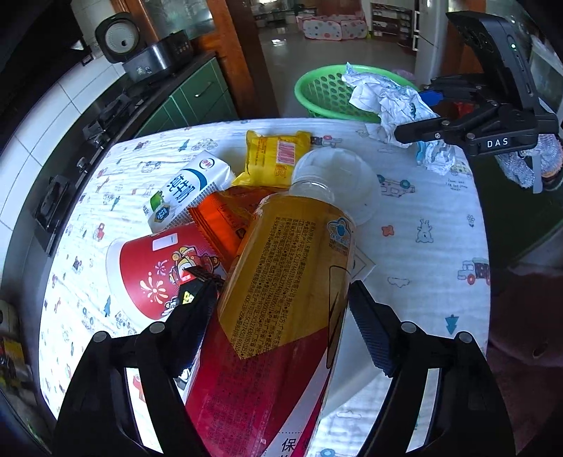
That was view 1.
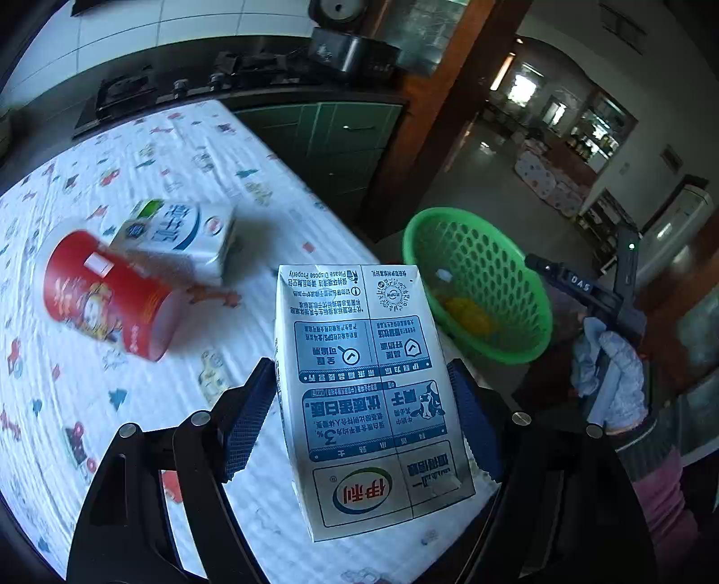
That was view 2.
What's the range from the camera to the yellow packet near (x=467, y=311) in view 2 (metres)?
0.467
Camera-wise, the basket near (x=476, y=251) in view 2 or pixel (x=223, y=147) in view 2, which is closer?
pixel (x=223, y=147) in view 2
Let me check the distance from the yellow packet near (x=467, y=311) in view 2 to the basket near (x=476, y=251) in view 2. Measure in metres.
0.114
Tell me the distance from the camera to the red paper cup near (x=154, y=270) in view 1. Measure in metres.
0.139
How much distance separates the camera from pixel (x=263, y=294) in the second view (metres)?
0.227
